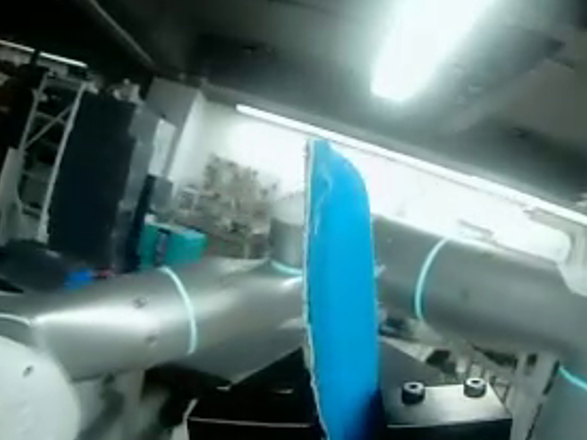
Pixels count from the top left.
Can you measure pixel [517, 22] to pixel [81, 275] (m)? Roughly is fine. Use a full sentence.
The direct distance between pixel [517, 22] and pixel [81, 275] works out to 3.3 m.
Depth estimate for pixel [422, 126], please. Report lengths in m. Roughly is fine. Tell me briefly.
The distance between the lens and pixel [422, 126] is 5.5 m.
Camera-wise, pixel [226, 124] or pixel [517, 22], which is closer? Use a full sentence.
Of the two, pixel [226, 124] and pixel [517, 22], the one nearest the camera is pixel [517, 22].
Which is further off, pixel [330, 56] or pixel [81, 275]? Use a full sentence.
From the camera's viewpoint, the farther of pixel [330, 56] and pixel [81, 275] is pixel [330, 56].
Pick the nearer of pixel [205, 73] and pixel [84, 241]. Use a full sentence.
When pixel [205, 73] and pixel [84, 241] are compared by distance to the camera, the closer is pixel [84, 241].
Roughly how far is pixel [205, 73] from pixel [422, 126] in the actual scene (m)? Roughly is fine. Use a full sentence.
The direct distance between pixel [205, 73] and pixel [422, 126] works out to 2.9 m.
